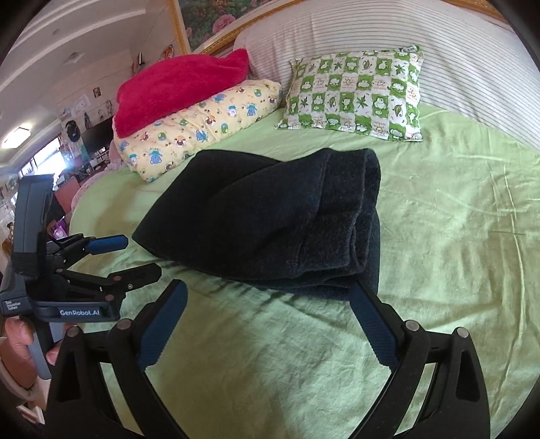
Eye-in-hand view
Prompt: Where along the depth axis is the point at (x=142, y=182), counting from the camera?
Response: 0.454 m

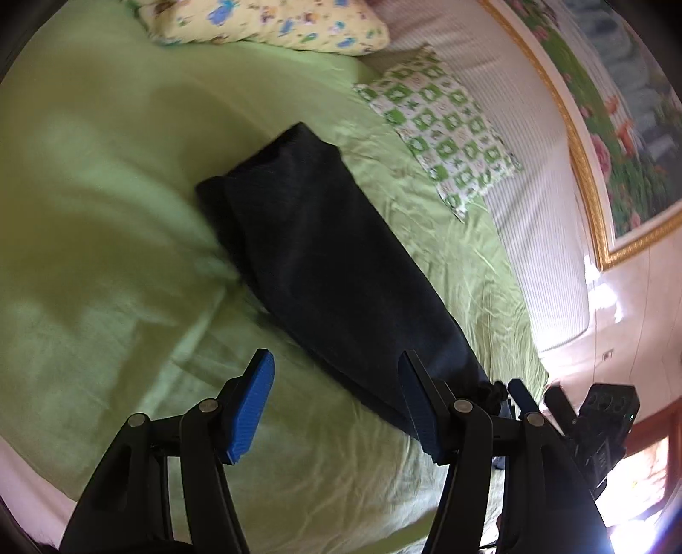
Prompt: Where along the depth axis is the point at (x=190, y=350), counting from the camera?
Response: 0.110 m

